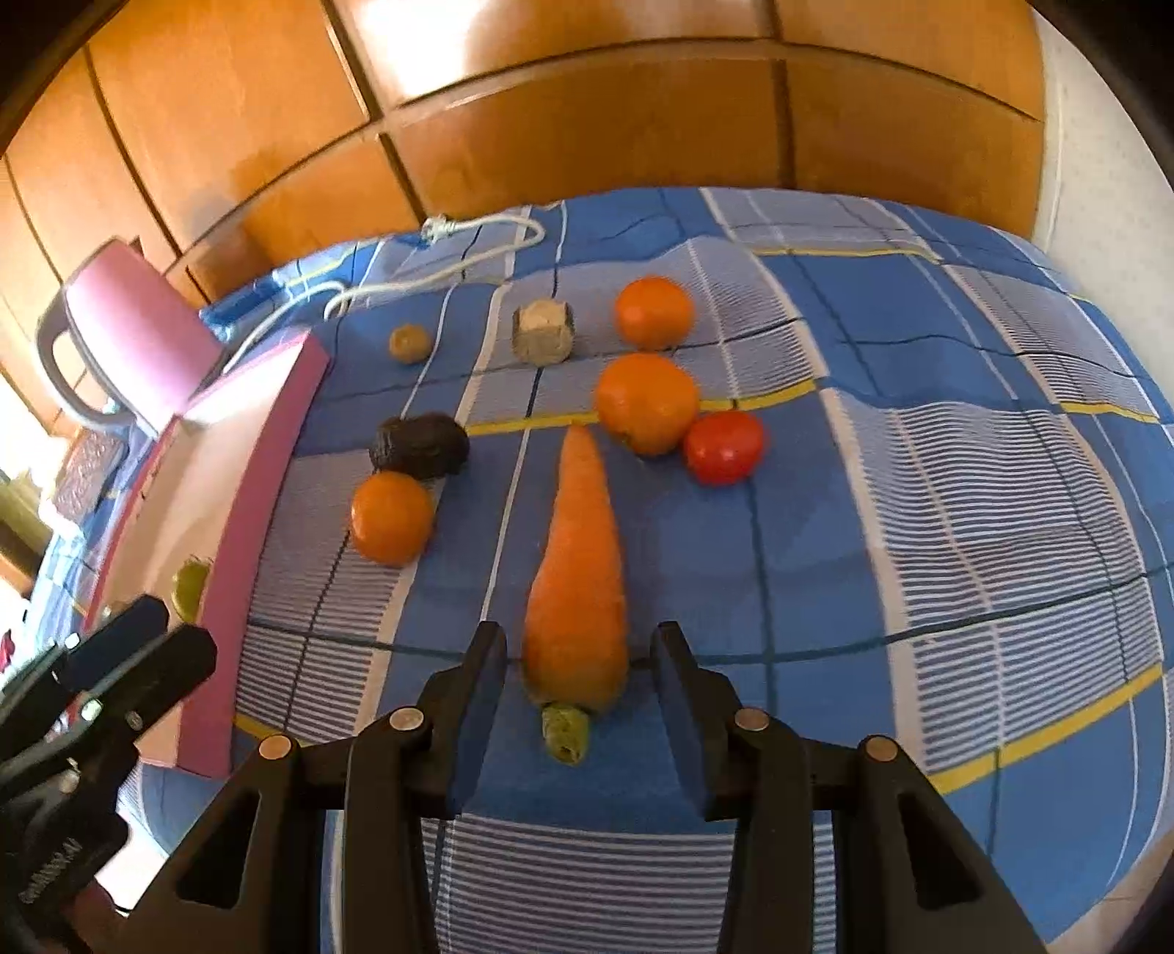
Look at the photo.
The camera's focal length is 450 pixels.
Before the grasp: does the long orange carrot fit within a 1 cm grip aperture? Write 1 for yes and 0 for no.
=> 0
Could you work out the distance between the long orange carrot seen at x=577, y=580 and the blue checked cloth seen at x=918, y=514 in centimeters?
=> 12.5 cm
